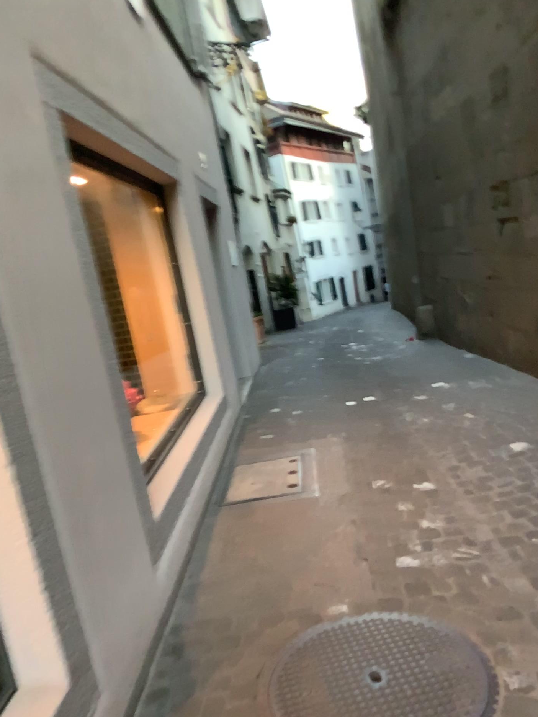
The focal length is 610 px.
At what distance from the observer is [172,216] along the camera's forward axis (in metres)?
4.52

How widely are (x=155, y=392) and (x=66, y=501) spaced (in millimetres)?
2561

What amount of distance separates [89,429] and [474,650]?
145 centimetres

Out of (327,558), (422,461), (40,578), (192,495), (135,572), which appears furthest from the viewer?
(422,461)

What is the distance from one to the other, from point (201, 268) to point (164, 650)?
3.21m

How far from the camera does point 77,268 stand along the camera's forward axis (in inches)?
80.9

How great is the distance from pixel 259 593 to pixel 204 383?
247 cm

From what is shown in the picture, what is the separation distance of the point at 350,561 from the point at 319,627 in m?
0.49

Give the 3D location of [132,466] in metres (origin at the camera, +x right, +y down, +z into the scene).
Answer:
(-0.52, 0.41, 2.33)

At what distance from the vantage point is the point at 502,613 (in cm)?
215

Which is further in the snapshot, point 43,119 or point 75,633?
point 43,119

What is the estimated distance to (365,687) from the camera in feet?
6.24

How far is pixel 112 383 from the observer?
2257 millimetres

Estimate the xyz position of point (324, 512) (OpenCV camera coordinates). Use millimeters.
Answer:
(296, 817, 3237)

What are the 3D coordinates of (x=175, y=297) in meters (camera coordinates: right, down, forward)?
(-0.73, -0.47, 4.72)

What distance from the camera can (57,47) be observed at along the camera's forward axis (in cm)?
229

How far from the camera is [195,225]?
192 inches

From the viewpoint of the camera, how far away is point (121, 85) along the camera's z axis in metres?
3.13

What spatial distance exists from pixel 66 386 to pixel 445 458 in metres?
2.57

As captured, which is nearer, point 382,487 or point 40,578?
point 40,578

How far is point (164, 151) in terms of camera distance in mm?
3957

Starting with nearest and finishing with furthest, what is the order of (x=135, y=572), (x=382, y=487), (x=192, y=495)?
(x=135, y=572) < (x=192, y=495) < (x=382, y=487)

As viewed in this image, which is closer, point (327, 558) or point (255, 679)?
point (255, 679)
